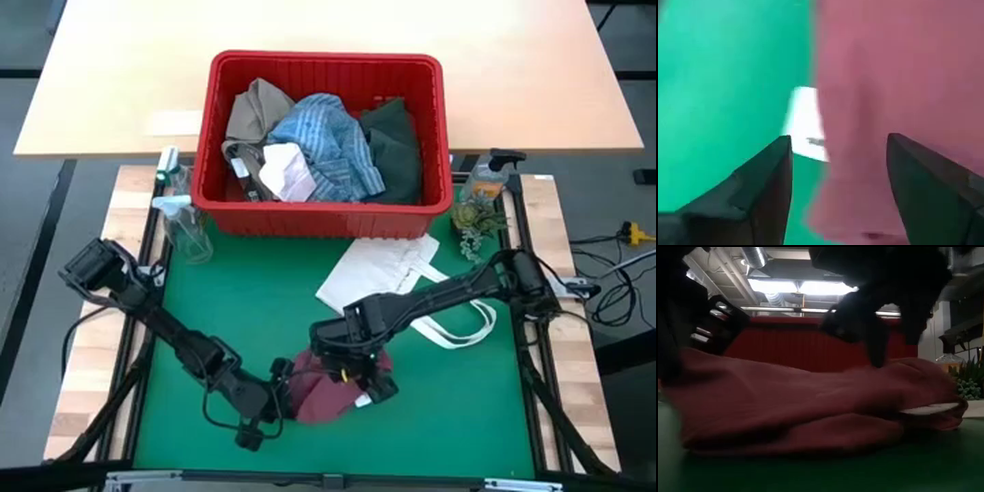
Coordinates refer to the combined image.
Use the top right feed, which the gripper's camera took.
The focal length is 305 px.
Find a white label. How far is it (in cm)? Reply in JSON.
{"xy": [811, 137], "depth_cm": 18.1}
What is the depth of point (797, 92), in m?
0.18
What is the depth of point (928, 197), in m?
0.07
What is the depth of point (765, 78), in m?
0.19
